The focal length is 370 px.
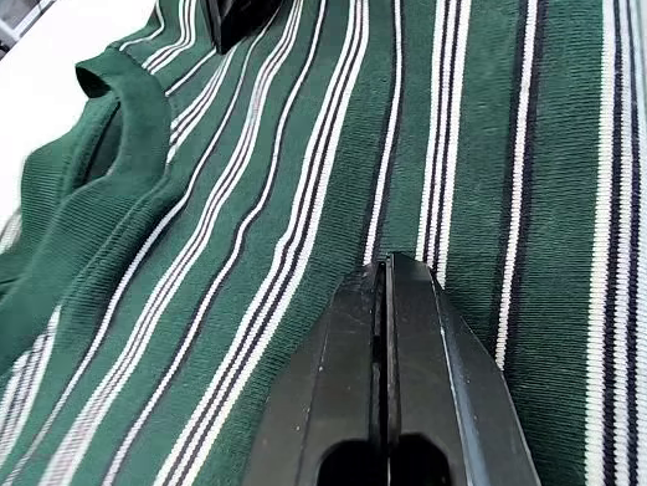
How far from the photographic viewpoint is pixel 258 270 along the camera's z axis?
11.4 cm

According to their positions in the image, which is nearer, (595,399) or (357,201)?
(595,399)

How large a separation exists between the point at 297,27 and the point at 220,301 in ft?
0.405

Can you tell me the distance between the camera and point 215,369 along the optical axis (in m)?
0.103

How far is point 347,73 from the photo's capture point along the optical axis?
0.137m

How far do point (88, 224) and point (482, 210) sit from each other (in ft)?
0.451

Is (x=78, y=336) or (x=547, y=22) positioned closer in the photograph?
(x=547, y=22)

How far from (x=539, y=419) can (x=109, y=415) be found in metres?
0.113

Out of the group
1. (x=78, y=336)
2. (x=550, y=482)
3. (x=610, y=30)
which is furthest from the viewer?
(x=78, y=336)

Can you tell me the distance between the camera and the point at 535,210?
8.2 centimetres

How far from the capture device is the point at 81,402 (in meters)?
0.123

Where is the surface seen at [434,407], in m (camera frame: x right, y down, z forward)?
(0.016, 0.024, 0.052)

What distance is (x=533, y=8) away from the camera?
97mm

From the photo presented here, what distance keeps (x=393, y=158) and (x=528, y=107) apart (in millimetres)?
36

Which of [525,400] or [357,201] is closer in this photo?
[525,400]

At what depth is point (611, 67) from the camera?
0.277 feet

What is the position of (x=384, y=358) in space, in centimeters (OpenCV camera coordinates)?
(1.1, 2.1, 6.6)

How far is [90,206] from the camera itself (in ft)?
0.494

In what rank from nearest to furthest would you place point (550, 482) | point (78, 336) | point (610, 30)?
1. point (550, 482)
2. point (610, 30)
3. point (78, 336)

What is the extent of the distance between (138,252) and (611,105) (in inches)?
5.84

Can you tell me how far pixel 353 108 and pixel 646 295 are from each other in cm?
9.4

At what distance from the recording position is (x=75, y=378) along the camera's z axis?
13.0 centimetres

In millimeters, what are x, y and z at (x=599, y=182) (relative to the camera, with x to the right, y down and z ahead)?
(60, -13, 78)
